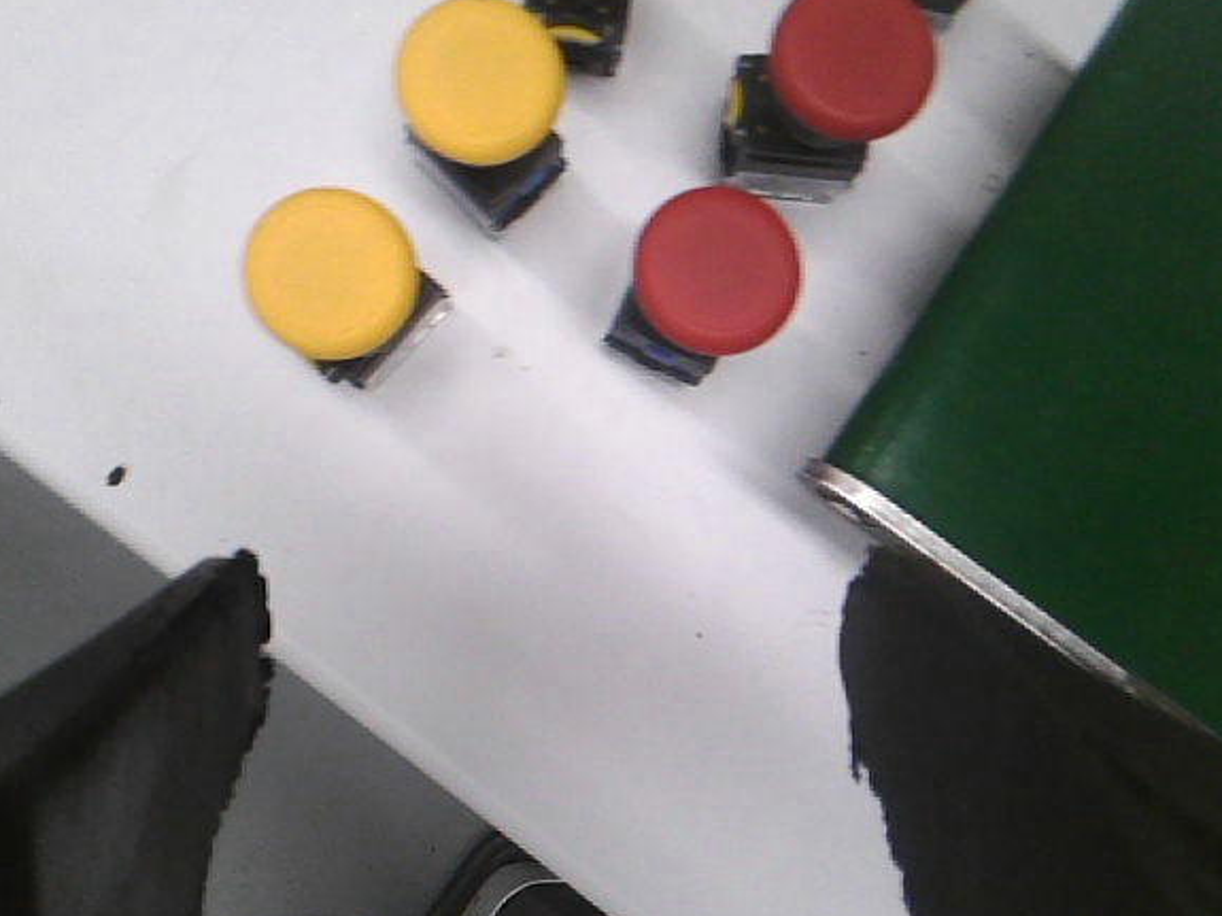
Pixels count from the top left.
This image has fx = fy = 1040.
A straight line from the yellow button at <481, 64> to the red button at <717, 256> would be 6.8 centimetres long.
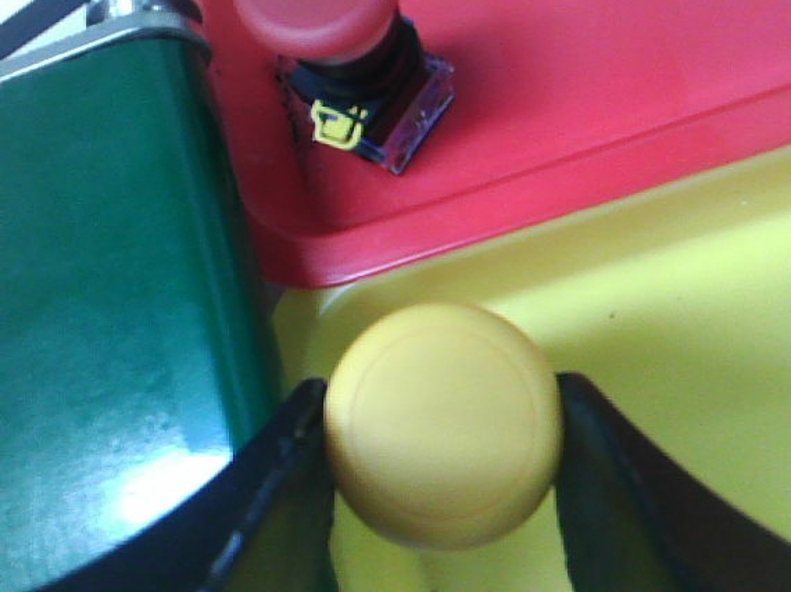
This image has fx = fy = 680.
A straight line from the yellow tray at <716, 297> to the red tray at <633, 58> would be 8.1 centimetres long.
